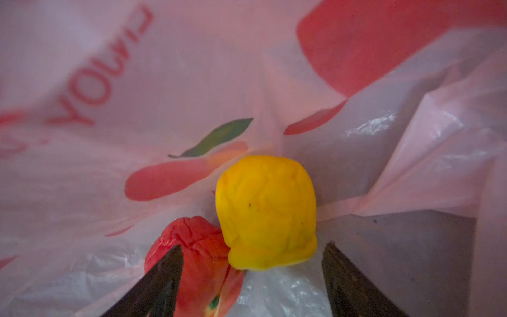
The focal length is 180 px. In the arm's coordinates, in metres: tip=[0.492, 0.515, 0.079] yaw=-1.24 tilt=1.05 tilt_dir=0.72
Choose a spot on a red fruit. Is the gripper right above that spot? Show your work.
Red fruit: at (200, 255)
Spot straight below the gripper: (254, 255)
Offset right in the picture: about -0.036 m
Offset up in the picture: about 0.000 m
Picture right, in the arm's axes = (cos(yaw), sin(yaw)) = (cos(-1.24), sin(-1.24)) = (0.325, -0.946)
Picture up, in the arm's axes = (-sin(yaw), cos(yaw)) = (0.946, 0.325)
Move = offset right * picture right + offset up * picture up = -0.036 * (0.325, -0.946) + 0.000 * (0.946, 0.325) = (-0.012, 0.034) m
Goal = tip + move = (0.492, 0.515) + (-0.012, 0.034) = (0.480, 0.549) m
Length of the move = sqrt((-0.012)^2 + 0.034^2) = 0.036 m
Lined up (within 0.02 m)? 0.036 >= 0.02, so no
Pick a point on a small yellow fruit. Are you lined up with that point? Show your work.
Small yellow fruit: at (266, 211)
Spot straight below the gripper: (254, 255)
Offset right in the picture: about 0.011 m
Offset up in the picture: about 0.020 m
Picture right, in the arm's axes = (cos(yaw), sin(yaw)) = (cos(-1.24), sin(-1.24)) = (0.325, -0.946)
Picture up, in the arm's axes = (-sin(yaw), cos(yaw)) = (0.946, 0.325)
Move = offset right * picture right + offset up * picture up = 0.011 * (0.325, -0.946) + 0.020 * (0.946, 0.325) = (0.022, -0.004) m
Goal = tip + move = (0.492, 0.515) + (0.022, -0.004) = (0.514, 0.511) m
Length of the move = sqrt(0.022^2 + (-0.004)^2) = 0.022 m
Lined up (within 0.02 m)? 0.022 >= 0.02, so no
